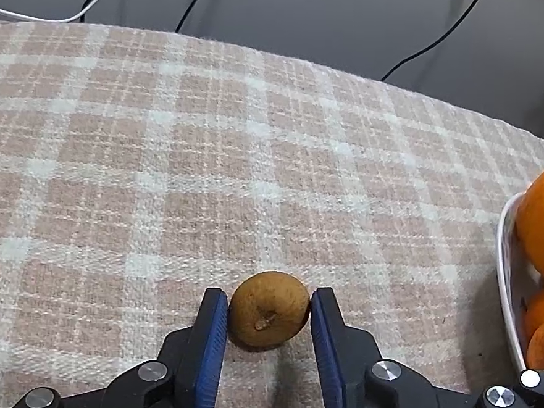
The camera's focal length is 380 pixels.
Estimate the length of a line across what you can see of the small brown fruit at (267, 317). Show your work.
True span: about 2.7 cm
Opposite edges: (264, 348), (273, 270)
Apparent span = sqrt((273 - 264)^2 + (348 - 270)^2) = 79 px
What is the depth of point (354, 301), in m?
0.150
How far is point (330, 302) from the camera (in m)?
0.112
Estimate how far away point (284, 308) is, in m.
0.116
